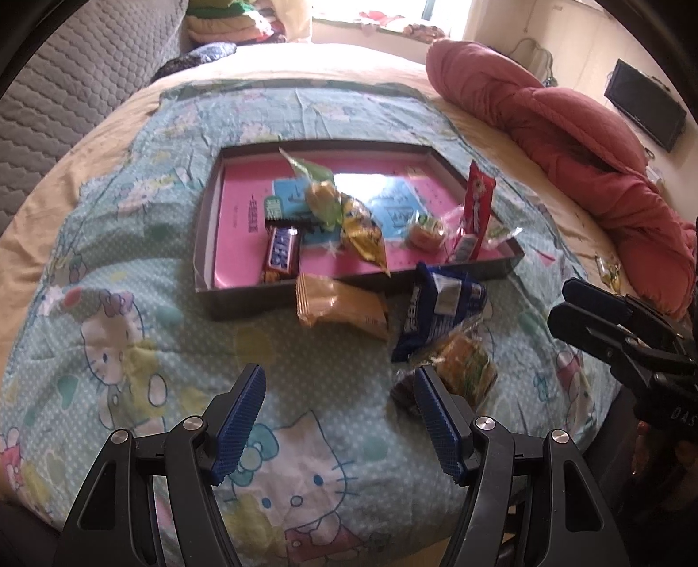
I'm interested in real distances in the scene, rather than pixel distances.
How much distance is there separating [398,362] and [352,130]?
1.283ft

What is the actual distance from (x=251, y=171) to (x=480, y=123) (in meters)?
0.697

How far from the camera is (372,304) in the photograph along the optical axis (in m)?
0.188

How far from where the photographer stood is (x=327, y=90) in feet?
1.770

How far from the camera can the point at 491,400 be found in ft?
0.583

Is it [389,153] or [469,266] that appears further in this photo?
[389,153]

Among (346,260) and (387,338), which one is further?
(346,260)

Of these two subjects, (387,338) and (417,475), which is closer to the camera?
(417,475)

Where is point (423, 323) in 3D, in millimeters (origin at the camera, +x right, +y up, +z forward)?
(52, -27, 183)

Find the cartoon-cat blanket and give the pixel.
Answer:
(126, 348)

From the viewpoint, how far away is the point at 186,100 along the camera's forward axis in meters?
0.441

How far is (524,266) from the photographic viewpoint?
263 millimetres

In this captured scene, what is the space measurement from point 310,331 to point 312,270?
0.055m

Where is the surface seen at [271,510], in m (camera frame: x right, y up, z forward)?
(-0.043, -0.128, 0.110)

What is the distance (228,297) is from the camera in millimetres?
170

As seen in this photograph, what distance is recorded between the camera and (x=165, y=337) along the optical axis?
15.3 cm

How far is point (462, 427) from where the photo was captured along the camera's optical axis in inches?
2.86

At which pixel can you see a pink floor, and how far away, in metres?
[241, 249], 0.223 metres

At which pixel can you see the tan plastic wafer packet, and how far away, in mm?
(339, 304), 161 mm

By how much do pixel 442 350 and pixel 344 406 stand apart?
0.072m
